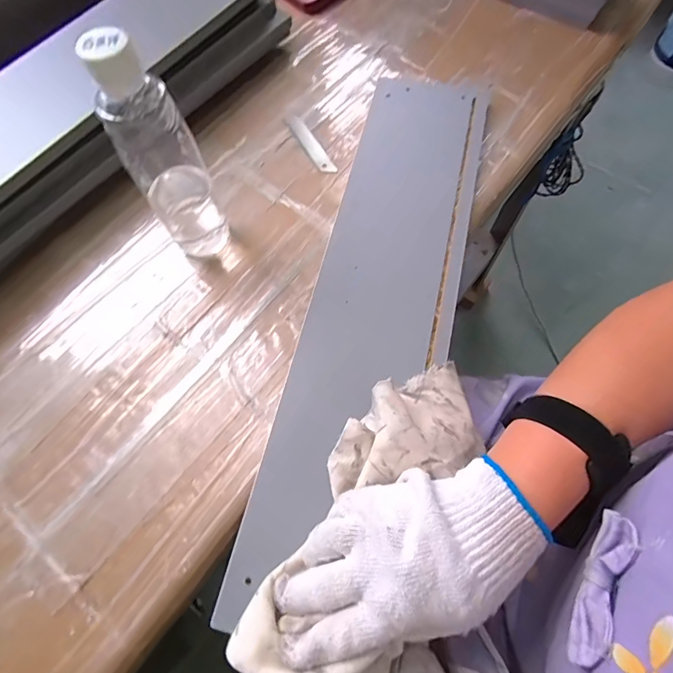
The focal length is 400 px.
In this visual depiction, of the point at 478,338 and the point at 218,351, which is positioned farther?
the point at 478,338

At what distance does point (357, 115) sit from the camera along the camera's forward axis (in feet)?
1.55

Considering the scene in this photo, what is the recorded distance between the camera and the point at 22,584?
0.30 m

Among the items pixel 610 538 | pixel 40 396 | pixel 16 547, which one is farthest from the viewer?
pixel 40 396

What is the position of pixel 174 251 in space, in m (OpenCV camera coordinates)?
(-0.163, -0.086, 0.404)

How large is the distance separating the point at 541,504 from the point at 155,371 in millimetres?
316

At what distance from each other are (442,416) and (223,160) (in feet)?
1.20

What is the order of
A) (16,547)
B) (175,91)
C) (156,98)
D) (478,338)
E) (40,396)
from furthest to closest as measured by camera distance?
(478,338)
(175,91)
(40,396)
(16,547)
(156,98)

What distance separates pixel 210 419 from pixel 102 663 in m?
0.18

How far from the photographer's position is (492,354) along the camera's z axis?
50.27 inches

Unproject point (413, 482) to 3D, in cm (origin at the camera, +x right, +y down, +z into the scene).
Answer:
(5.0, 9.5, 26.1)

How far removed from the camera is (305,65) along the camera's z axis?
20.43 inches

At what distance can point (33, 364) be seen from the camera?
0.36 metres

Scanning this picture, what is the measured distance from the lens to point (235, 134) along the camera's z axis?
47.0cm

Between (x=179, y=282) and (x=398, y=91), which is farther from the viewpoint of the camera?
(x=398, y=91)

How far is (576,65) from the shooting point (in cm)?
48.9

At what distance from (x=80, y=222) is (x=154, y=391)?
0.27 m

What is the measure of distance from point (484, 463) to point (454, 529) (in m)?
0.05

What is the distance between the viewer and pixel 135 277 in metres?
0.40

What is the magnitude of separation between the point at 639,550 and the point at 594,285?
136.1 cm

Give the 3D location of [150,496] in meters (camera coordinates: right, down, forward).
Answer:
(-0.148, 0.127, 0.319)

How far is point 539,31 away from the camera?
0.53 m

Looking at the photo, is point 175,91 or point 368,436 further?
point 175,91
